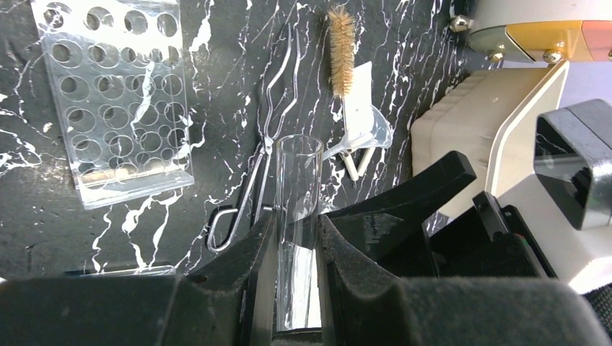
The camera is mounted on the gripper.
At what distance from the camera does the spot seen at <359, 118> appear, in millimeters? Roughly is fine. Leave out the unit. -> 413
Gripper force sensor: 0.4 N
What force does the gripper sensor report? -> 0.4 N
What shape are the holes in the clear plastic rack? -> Round
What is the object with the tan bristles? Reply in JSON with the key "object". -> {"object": "brush"}
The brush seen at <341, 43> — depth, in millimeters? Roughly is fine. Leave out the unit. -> 328
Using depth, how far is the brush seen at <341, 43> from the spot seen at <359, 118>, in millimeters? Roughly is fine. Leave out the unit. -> 111
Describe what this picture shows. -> A black gripper is at a clear tube above a dark marbled surface, with a clear rack, metal tongs, a bristle brush and a cream-coloured container around it.
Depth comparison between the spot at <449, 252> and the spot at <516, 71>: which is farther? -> spot at <516, 71>
